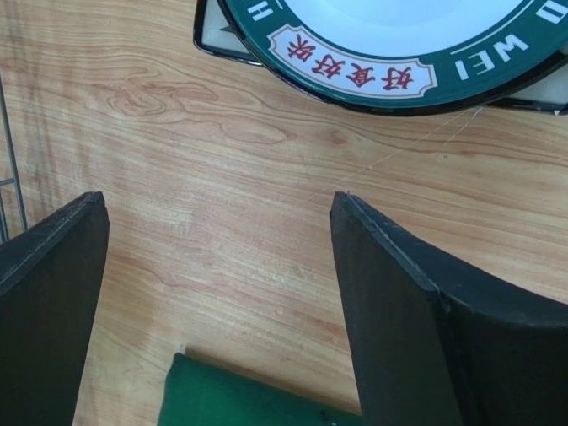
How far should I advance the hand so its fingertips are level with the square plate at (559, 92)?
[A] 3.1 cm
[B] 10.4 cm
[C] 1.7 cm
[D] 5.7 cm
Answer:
[B]
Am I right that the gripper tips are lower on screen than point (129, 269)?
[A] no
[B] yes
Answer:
[A]
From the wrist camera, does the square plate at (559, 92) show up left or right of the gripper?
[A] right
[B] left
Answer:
[A]
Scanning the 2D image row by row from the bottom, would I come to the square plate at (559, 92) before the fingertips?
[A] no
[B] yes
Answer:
[A]
